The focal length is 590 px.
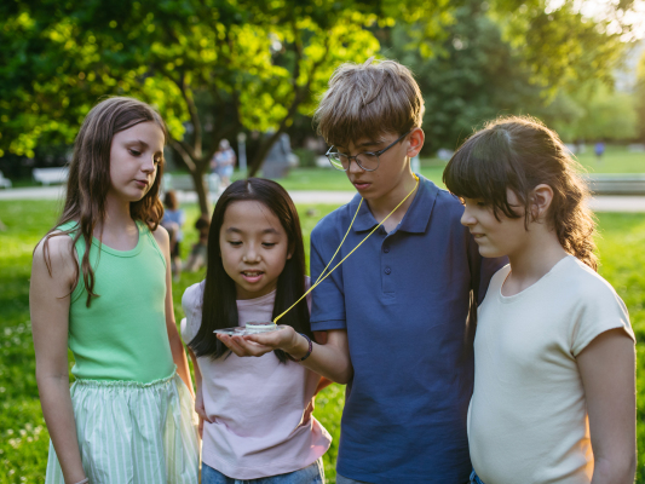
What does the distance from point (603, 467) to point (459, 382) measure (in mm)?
475

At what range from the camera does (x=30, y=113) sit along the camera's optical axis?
7328 millimetres

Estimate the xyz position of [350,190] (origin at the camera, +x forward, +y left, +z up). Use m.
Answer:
(19.83, -0.94, 1.73)

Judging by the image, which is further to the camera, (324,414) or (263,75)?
(263,75)

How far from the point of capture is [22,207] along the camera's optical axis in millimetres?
19547

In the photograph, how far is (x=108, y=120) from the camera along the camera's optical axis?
1977 millimetres

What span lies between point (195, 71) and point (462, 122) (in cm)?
2894

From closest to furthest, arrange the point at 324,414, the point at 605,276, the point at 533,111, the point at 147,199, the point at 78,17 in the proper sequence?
the point at 147,199 < the point at 324,414 < the point at 78,17 < the point at 605,276 < the point at 533,111

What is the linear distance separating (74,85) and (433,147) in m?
32.6

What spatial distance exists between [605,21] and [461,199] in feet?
15.0

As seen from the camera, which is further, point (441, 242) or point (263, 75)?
point (263, 75)

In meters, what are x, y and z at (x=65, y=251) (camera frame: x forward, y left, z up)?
(1.88, 0.82, -0.03)

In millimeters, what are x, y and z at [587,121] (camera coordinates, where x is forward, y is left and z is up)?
(46434, -20916, 9500)

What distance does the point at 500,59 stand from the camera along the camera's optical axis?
35092mm

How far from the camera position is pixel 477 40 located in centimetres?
3488

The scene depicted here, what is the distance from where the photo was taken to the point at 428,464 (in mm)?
1795

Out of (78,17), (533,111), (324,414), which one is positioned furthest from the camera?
(533,111)

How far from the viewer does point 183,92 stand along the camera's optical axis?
7740 mm

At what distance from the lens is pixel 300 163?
37723mm

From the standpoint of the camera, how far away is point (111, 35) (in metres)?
5.83

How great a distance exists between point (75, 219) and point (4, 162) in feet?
128

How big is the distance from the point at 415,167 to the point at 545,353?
1467 centimetres

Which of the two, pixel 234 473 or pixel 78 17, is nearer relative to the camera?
pixel 234 473
